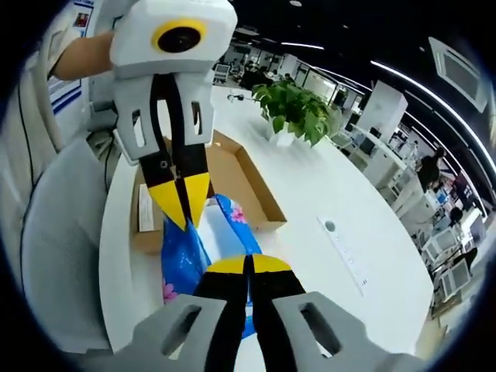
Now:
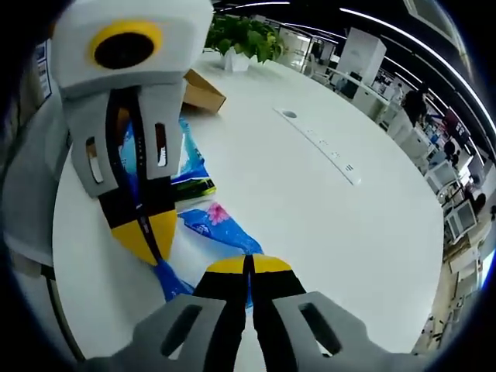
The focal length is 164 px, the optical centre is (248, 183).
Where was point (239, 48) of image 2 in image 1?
[292, 127]
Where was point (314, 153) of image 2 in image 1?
[342, 273]
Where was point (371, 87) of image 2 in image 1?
[388, 144]
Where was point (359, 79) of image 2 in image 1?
[378, 136]
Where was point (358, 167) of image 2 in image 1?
[370, 279]
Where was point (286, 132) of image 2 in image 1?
[326, 253]
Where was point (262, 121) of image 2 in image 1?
[309, 238]
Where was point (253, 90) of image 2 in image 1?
[299, 184]
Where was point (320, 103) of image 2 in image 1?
[352, 199]
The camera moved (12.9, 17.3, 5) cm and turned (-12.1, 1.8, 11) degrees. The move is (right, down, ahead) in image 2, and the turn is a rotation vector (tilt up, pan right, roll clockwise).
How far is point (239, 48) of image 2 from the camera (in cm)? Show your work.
Same point in image 1: (292, 127)
Lens distortion: too large to triangulate
Depth by eye ≈ 48.3 cm
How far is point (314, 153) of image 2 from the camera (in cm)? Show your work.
Same point in image 1: (342, 273)
Lens distortion: too large to triangulate
Depth by eye ≈ 31.8 cm
